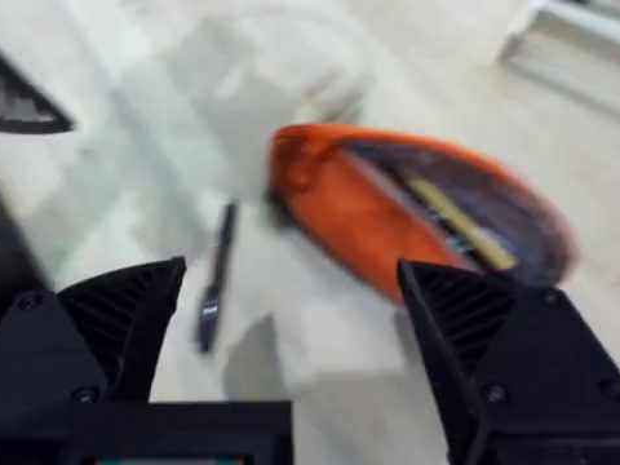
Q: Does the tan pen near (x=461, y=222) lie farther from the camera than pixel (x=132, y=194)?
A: no
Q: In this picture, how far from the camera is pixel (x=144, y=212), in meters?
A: 0.420
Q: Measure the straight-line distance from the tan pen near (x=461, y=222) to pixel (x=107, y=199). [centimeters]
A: 30.7
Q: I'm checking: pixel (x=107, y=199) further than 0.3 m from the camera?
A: yes
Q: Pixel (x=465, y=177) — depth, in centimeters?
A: 33.9
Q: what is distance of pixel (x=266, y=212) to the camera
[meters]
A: 0.412
